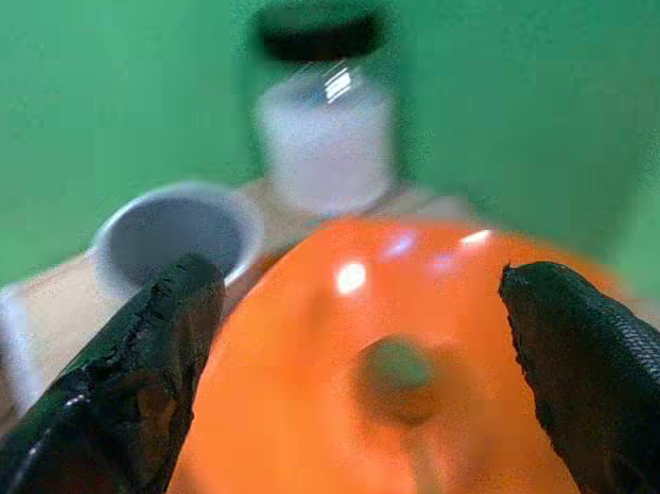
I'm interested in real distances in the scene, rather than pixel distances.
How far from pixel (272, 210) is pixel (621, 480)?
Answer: ~32.7 centimetres
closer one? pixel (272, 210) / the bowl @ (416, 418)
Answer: The bowl @ (416, 418), I think.
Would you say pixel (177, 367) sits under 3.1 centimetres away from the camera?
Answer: No.
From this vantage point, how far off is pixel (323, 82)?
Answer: 28.1 centimetres.
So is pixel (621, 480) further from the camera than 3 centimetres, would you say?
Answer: Yes.
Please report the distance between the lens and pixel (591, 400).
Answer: The camera is 7.0 centimetres from pixel (591, 400).
